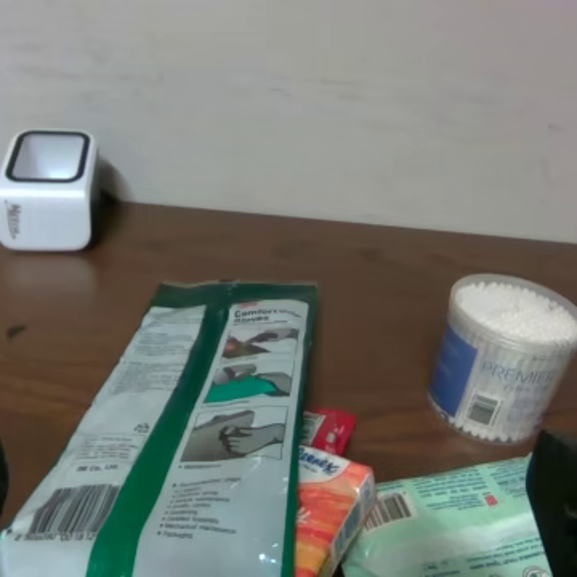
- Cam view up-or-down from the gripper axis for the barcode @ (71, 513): down
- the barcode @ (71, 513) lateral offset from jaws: 8.4 cm to the left
